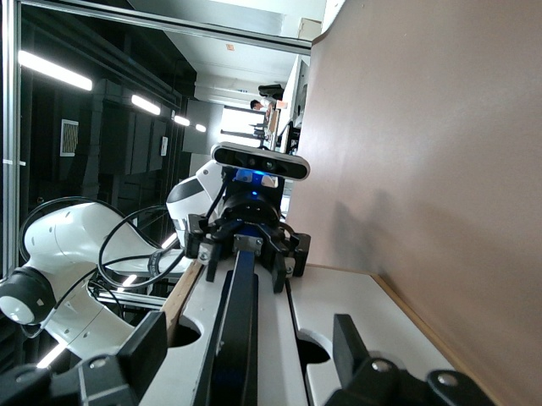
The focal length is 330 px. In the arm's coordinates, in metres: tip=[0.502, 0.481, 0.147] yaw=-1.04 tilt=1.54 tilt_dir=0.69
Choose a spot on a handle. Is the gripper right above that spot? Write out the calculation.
Handle: pixel (241, 322)
Going straight down, the gripper lands at: (251, 323)
Gap right in the image: about 0.002 m
Gap up in the image: about -0.003 m
Image right, in the arm's axes = (cos(yaw), sin(yaw)) = (cos(-1.04), sin(-1.04)) = (0.506, -0.862)
Image up, in the arm's axes = (-sin(yaw), cos(yaw)) = (0.862, 0.506)
Move = gap right * image right + gap up * image up = 0.002 * (0.506, -0.862) + (-0.003) * (0.862, 0.506) = (-0.002, -0.003) m
New position = tip + move = (0.502, 0.481) + (-0.002, -0.003) = (0.500, 0.478) m
Distance to move = sqrt((-0.002)^2 + (-0.003)^2) = 0.004 m
Lined up (within 0.02 m)? 0.004 < 0.02, so yes
